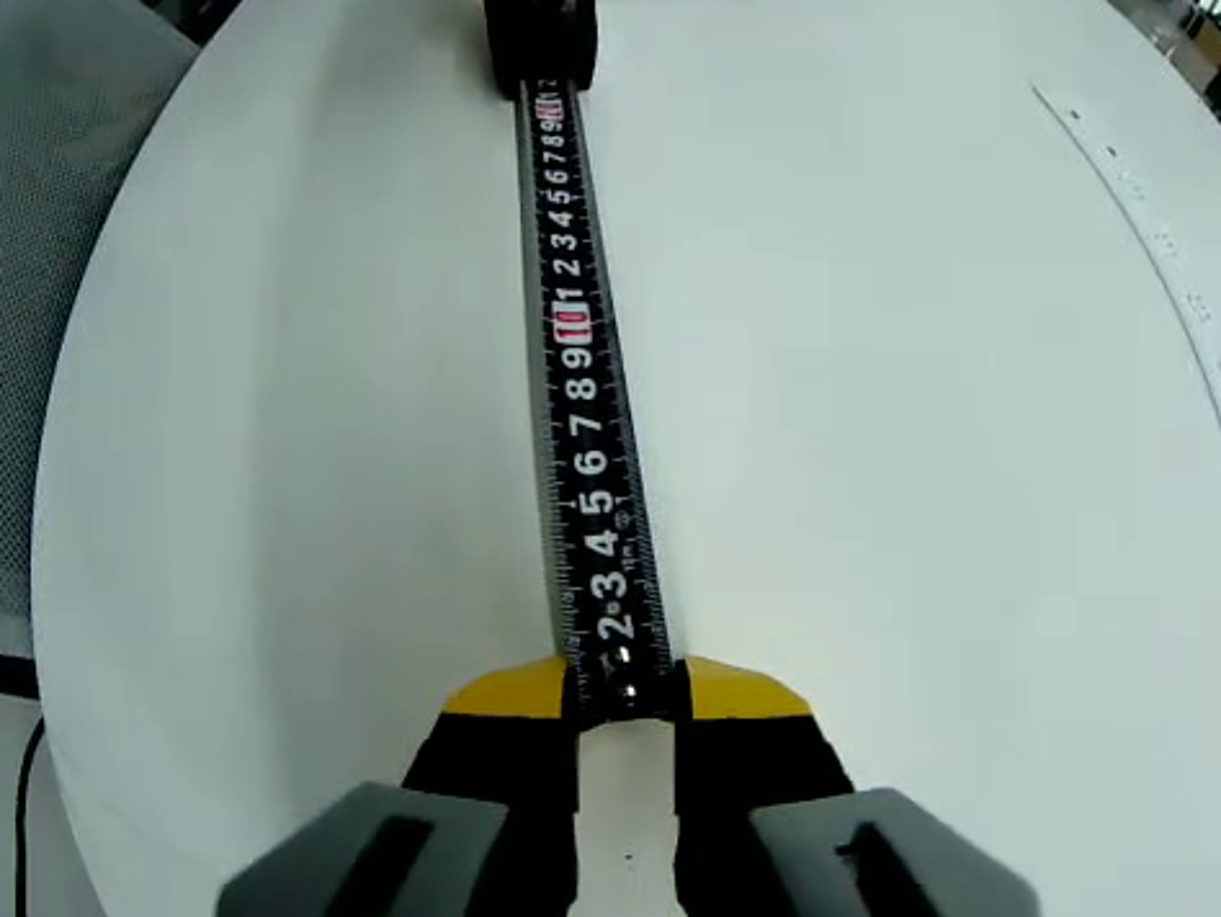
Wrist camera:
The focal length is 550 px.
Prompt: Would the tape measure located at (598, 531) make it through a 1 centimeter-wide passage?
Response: No

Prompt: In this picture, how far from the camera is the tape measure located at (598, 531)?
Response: 12.6 centimeters

